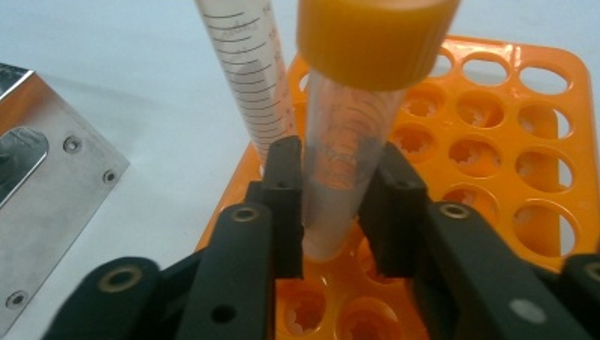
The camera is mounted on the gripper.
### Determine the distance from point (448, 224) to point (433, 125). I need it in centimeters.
6.8 centimeters

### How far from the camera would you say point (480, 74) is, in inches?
7.7 inches

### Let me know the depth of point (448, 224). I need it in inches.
2.7 inches

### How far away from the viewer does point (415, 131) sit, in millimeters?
126 millimeters

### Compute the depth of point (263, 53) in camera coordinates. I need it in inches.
3.1 inches

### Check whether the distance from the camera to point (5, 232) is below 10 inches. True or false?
true

